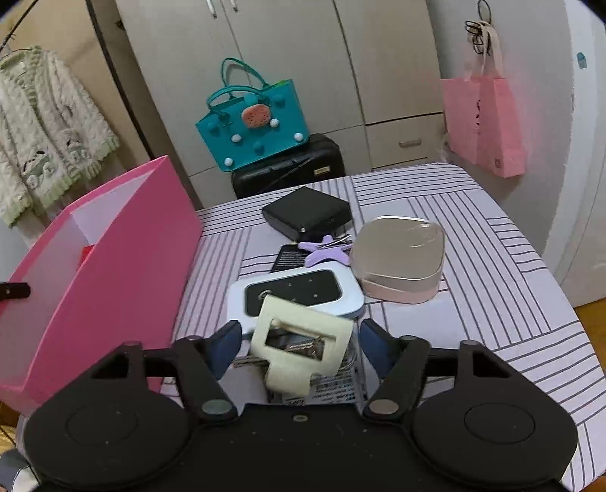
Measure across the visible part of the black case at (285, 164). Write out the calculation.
Real size: about 35.1 cm
Opposite edges: (231, 176), (340, 152)
Size in the image = sqrt((340 - 231)^2 + (176 - 152)^2) = 112 px
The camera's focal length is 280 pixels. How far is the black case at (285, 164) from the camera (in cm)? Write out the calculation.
Distance from the camera = focal length * real size / size in the image = 280 * 35.1 / 112 = 87.8 cm
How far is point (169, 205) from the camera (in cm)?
26.7
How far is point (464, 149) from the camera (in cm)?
73.6
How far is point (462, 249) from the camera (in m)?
0.22
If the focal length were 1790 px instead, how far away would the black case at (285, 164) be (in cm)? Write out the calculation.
Distance from the camera = focal length * real size / size in the image = 1790 * 35.1 / 112 = 561.0 cm
